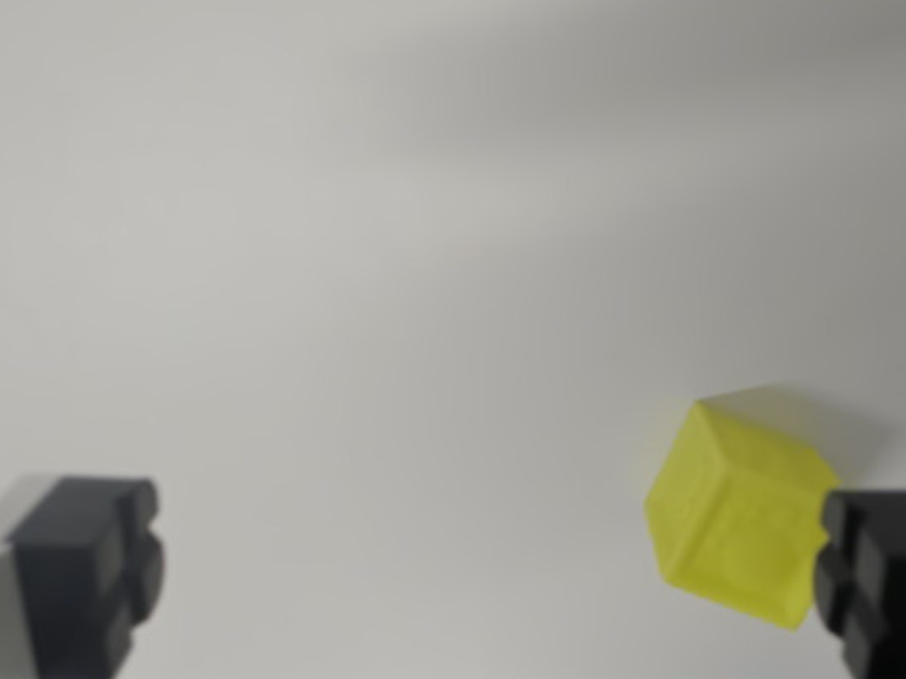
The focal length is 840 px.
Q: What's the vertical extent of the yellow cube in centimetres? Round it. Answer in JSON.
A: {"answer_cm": 6}
